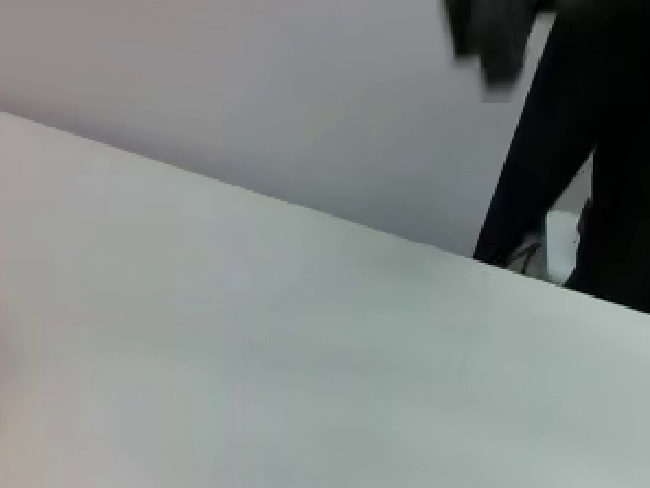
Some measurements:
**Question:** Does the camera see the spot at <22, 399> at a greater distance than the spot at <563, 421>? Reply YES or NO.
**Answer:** NO.

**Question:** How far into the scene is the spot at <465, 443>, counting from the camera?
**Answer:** Around 59 cm.

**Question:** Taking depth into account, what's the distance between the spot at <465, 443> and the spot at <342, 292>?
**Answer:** Around 14 cm.

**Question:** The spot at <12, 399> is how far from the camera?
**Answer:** Around 54 cm.

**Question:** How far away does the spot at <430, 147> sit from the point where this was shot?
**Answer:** Around 80 cm.

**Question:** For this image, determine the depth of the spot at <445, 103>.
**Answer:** Around 79 cm.

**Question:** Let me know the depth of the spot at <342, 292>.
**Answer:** Around 70 cm.

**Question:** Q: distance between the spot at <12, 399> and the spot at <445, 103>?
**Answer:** Around 35 cm.

